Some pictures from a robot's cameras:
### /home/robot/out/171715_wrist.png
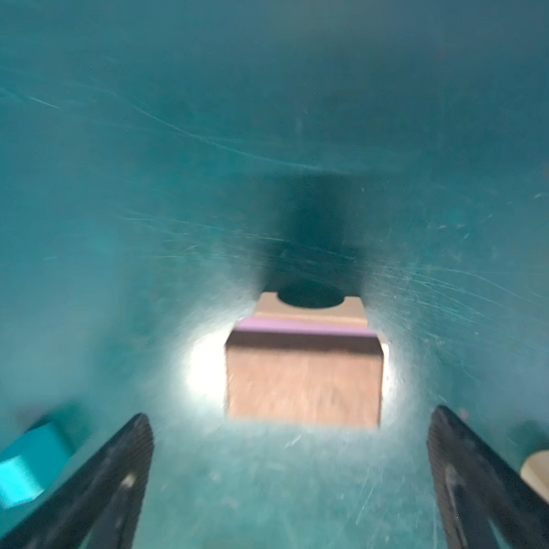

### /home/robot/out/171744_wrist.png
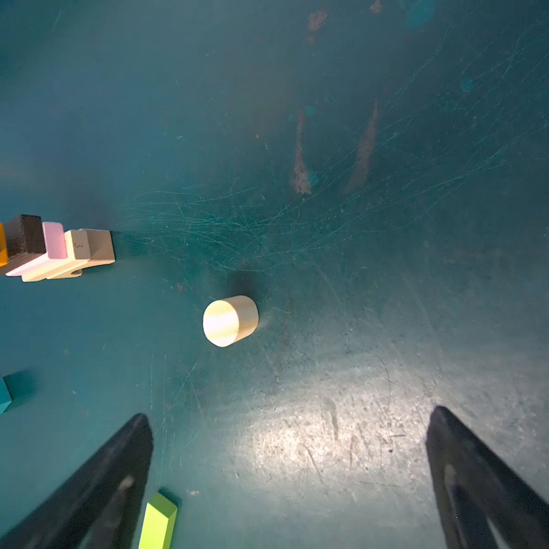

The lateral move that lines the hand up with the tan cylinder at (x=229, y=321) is 3.3 centimeters left.
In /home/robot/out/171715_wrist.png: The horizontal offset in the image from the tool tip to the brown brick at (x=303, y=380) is 0.9 centimeters right.
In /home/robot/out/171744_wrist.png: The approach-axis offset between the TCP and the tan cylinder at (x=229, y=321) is 10.9 centimeters.
